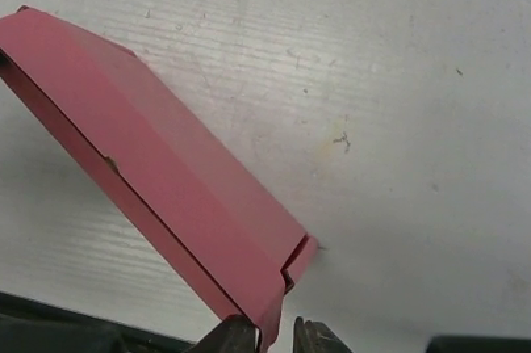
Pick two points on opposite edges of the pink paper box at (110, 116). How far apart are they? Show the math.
Real span ≈ 12.5 cm
Edge pixels: (11, 14), (283, 295)
Span in pixels = √((283 − 11)² + (295 − 14)²) = 391 px
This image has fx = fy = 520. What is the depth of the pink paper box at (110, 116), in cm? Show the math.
Distance from the camera = focal length × real span ÷ span in pixels = 520 × 12.5 ÷ 391 = 16.6 cm
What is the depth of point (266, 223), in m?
0.19
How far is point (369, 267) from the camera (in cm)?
22.8
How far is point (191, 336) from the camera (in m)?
0.24
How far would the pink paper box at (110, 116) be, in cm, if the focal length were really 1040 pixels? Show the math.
Distance from the camera = focal length × real span ÷ span in pixels = 1040 × 12.5 ÷ 391 = 33.2 cm
